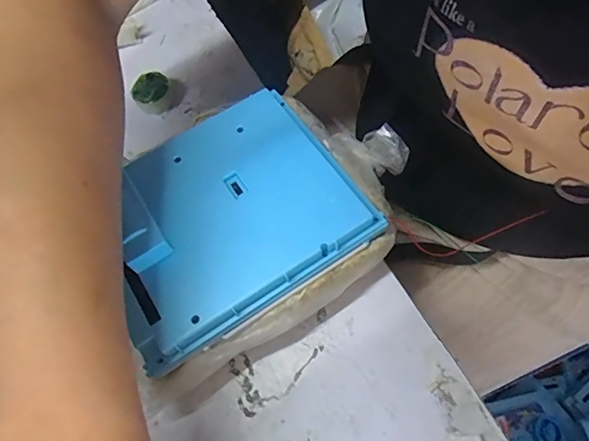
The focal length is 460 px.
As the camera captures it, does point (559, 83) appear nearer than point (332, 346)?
Yes

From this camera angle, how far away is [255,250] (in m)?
0.26

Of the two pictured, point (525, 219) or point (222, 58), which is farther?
point (222, 58)

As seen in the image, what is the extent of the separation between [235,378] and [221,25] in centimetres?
31.1

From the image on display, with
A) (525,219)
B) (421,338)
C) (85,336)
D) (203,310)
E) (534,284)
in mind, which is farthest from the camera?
(534,284)

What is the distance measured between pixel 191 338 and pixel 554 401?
783 mm

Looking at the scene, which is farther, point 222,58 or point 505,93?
point 222,58

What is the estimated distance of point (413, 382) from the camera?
0.921ft

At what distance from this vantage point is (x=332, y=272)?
0.890ft

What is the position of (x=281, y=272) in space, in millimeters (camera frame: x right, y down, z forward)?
(-7, 29, 255)

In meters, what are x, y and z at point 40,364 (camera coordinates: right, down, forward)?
(-0.095, 0.054, 0.170)

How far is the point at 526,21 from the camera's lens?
179mm

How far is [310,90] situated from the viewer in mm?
485

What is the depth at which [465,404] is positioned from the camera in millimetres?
273

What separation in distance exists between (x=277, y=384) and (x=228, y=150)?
0.496ft

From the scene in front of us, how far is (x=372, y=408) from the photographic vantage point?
27.6 cm

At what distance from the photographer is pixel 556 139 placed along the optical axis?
0.21m

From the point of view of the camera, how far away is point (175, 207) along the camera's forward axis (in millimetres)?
277

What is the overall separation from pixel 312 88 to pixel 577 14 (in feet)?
1.09

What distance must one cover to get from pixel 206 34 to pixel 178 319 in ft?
0.93

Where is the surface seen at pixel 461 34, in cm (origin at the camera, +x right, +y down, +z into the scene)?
(7.3, -8.2, 20.0)

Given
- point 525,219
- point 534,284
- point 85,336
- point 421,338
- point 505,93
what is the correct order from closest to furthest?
point 85,336 → point 505,93 → point 421,338 → point 525,219 → point 534,284
